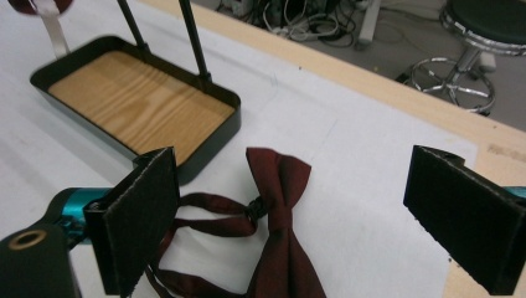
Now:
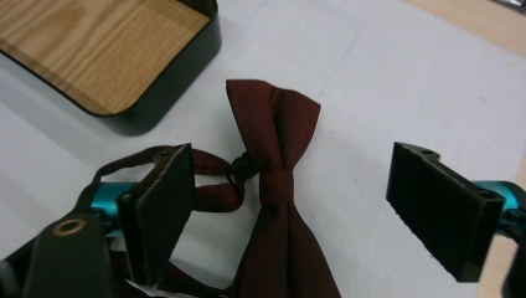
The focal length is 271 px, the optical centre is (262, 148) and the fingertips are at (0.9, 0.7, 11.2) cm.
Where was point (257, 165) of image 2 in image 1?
[266, 204]
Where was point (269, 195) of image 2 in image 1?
[275, 223]
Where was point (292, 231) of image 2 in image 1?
[291, 249]
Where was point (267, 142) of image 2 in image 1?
[274, 187]
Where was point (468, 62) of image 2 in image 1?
[418, 138]
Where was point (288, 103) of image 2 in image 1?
[288, 164]
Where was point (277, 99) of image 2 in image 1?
[280, 161]
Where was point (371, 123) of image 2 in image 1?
[349, 179]
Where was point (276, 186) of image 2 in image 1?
[280, 217]
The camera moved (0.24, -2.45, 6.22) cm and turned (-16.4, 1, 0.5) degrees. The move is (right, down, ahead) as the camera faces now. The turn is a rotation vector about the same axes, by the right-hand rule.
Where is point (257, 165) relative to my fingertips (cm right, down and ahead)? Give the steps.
Same point in image 1: (266, 204)
Lens distortion: small
Corrected for the turn = (266, 204) rotated by (16.4, -1, -0.5) degrees = (261, 126)
Disparity in y = 126 - 165 = -39 px
Pixels from centre = 126 - 148 = -22 px
Depth = (focal length * move down - pixels from centre * move ahead) / disparity = (271 * (-2.45) - (-22) * 6.22) / (-39) = (-663.95 - (-136.84)) / (-39) = -527.11 / (-39) = 13.5 cm
Right of the camera = (x - centre x) * depth / focal length = (257 - 262) * 13.5 / 271 = -0.2 cm
Down from the camera = (y - centre y) * depth / focal length = (165 - 148) * 13.5 / 271 = 0.8 cm
Offset = (right, down, depth) - fingertips = (-0.2, 0.8, 13.5) - (0.9, 0.7, 11.2) = (-1.1, 0.1, 2.3) cm
Between the fingers? no
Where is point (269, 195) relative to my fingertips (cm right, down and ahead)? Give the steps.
Same point in image 1: (275, 223)
Lens distortion: small
Corrected for the turn = (275, 223) rotated by (16.4, -1, -0.5) degrees = (270, 143)
Disparity in y = 143 - 195 = -52 px
Pixels from centre = 143 - 148 = -5 px
Depth = (focal length * move down - pixels from centre * move ahead) / disparity = (271 * (-2.45) - (-5) * 6.22) / (-52) = (-663.95 - (-31.1)) / (-52) = -632.85 / (-52) = 12.2 cm
Right of the camera = (x - centre x) * depth / focal length = (269 - 262) * 12.2 / 271 = 0.3 cm
Down from the camera = (y - centre y) * depth / focal length = (195 - 148) * 12.2 / 271 = 2.1 cm
Offset = (right, down, depth) - fingertips = (0.3, 2.1, 12.2) - (0.9, 0.7, 11.2) = (-0.6, 1.4, 1.0) cm
Between the fingers? maybe
